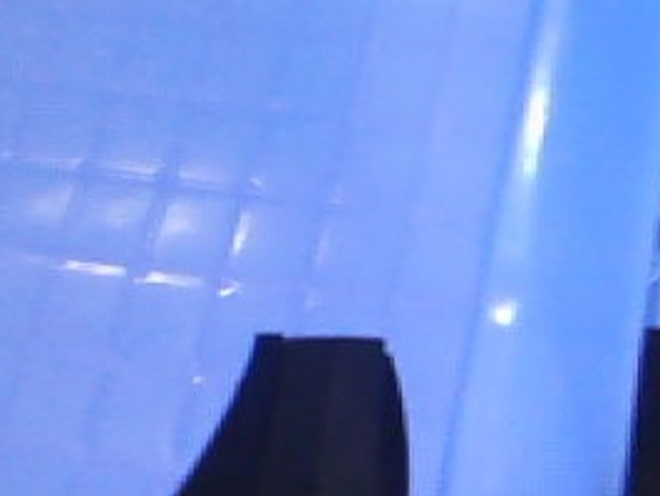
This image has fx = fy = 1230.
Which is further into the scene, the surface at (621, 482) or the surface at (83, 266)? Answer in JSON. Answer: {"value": "surface at (83, 266)"}
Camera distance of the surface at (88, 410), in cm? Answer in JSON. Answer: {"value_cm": 28.0}
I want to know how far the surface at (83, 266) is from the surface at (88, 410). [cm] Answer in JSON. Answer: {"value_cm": 3.8}
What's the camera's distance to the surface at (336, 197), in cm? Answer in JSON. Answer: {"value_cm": 29.0}
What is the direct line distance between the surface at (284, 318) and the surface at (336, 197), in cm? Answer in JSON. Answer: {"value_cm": 3.5}
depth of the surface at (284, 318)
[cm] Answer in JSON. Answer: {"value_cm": 27.1}
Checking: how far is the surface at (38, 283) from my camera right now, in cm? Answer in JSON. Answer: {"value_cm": 30.3}
